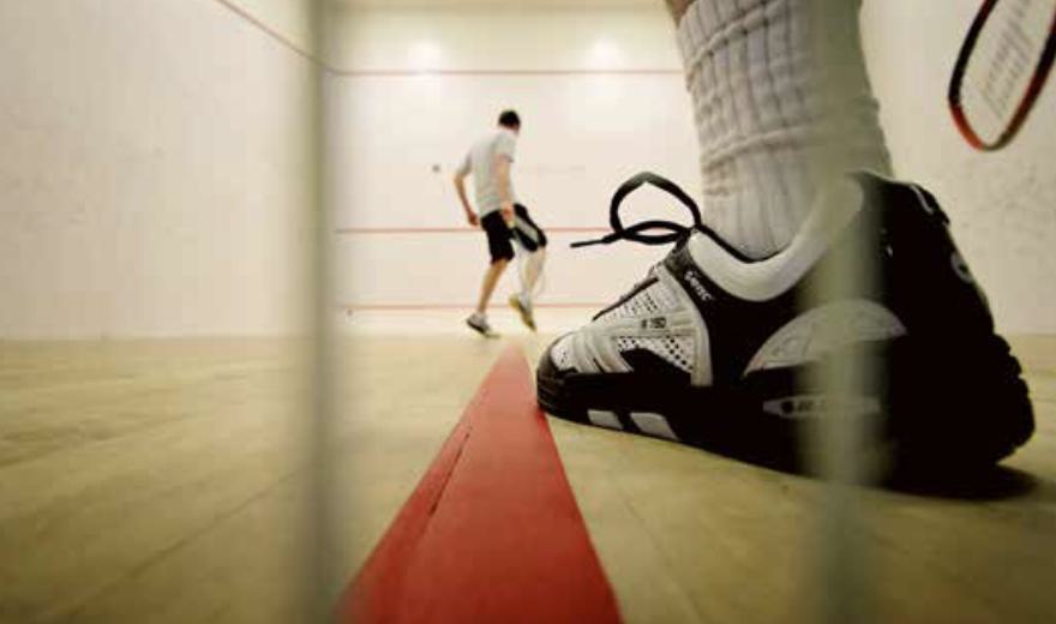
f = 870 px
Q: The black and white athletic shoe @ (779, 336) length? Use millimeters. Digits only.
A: 270
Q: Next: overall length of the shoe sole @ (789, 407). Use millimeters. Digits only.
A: 290
